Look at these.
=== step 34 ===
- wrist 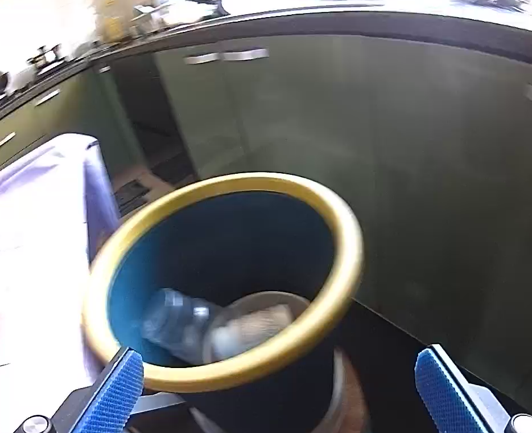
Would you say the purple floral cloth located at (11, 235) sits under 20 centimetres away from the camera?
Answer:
no
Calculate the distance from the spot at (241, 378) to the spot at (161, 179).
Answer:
173.5 centimetres
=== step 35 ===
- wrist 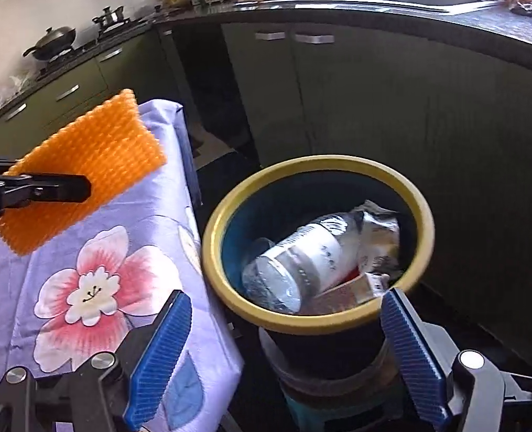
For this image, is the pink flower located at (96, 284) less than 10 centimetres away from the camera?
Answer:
no
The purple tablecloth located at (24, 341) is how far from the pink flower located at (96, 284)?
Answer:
10.5 centimetres
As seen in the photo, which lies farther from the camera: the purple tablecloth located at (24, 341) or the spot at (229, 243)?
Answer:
the spot at (229, 243)
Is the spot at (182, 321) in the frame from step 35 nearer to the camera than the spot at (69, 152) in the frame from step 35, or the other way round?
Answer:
the spot at (182, 321) in the frame from step 35
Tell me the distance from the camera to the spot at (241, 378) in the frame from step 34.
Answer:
18.8 centimetres
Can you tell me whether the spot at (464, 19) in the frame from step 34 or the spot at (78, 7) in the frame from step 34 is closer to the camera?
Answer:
the spot at (464, 19) in the frame from step 34
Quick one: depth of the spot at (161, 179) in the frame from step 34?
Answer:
180.8 centimetres
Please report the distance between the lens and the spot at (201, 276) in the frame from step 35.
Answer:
30.5 centimetres
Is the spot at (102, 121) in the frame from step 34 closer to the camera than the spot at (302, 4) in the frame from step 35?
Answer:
no
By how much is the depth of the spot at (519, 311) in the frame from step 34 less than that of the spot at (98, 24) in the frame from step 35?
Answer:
115.8 centimetres
